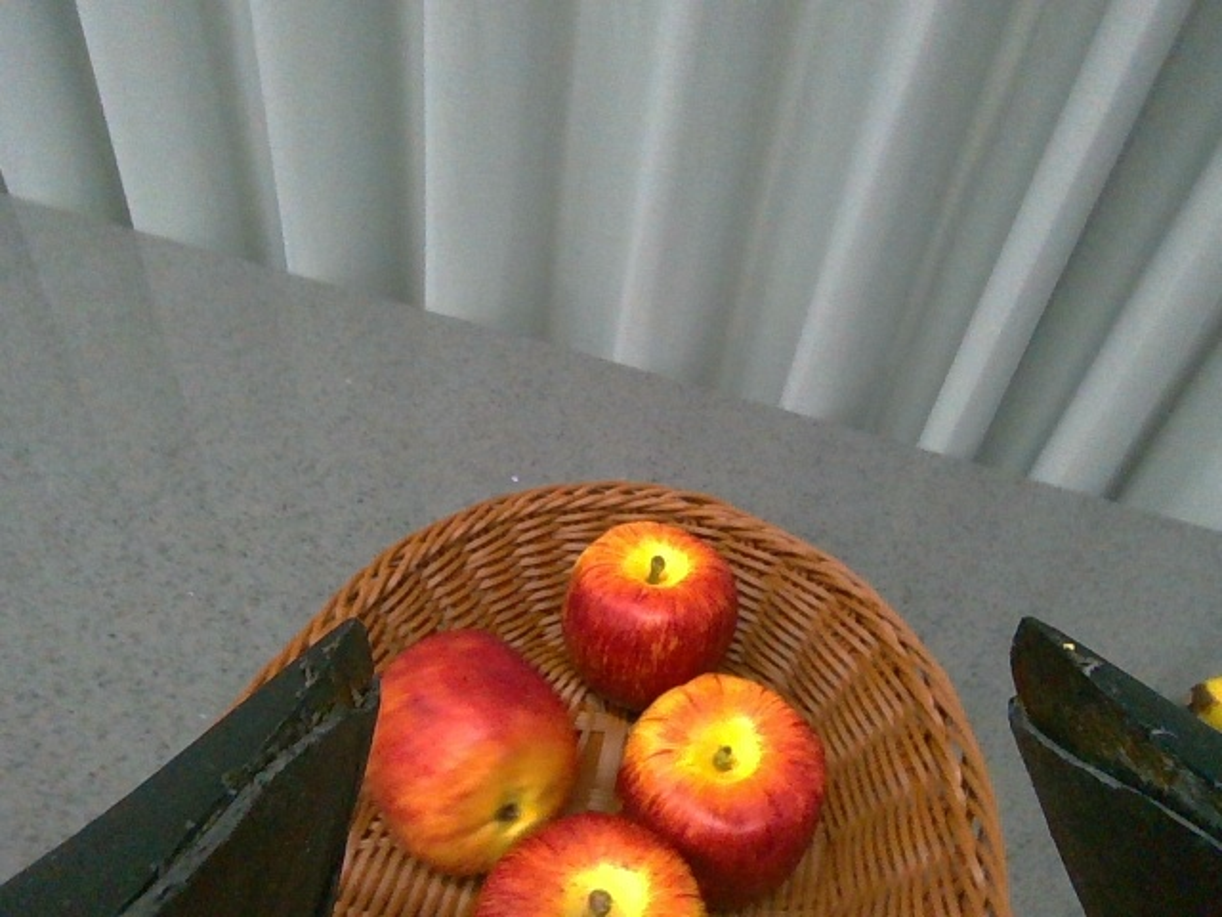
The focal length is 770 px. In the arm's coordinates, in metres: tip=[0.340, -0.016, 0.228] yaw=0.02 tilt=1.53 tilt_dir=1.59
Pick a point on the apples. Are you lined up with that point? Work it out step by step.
Apples: at (650, 608)
Going straight down, the gripper lands: below the picture
Offset right in the picture ≈ 0.025 m
Offset up in the picture ≈ 0.139 m
Picture right, in the arm's axes = (cos(yaw), sin(yaw)) = (cos(0.02), sin(0.02)) = (1.000, 0.020)
Picture up, in the arm's axes = (-sin(yaw), cos(yaw)) = (-0.020, 1.000)
Move = offset right * picture right + offset up * picture up = 0.025 * (1.000, 0.020) + 0.139 * (-0.020, 1.000) = (0.022, 0.140) m
Target = tip + move = (0.340, -0.016) + (0.022, 0.140) = (0.362, 0.124) m
Length of the move = sqrt(0.022^2 + 0.140^2) = 0.142 m
Lined up (within 0.02 m)? 0.142 >= 0.02, so no
